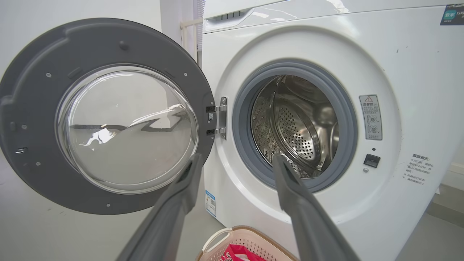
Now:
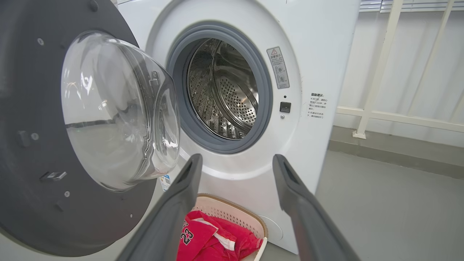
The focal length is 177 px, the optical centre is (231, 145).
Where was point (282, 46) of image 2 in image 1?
[381, 96]
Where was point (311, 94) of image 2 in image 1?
[413, 155]
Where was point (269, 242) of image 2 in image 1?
out of view
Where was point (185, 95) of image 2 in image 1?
[248, 122]
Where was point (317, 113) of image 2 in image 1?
[416, 177]
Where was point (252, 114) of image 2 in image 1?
[309, 147]
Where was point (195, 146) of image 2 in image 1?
[250, 176]
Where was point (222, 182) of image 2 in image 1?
[273, 221]
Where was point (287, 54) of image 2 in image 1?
[386, 104]
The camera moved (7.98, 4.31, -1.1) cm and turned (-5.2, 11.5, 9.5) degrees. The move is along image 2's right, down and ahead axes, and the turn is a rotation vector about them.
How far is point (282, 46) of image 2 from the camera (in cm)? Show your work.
Match in image 1: (381, 96)
Lens distortion: too large to triangulate
Depth by eye ≈ 35.1 cm
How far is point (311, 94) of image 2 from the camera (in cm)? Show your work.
Match in image 1: (413, 155)
Lens distortion: too large to triangulate
Depth by eye ≈ 34.4 cm
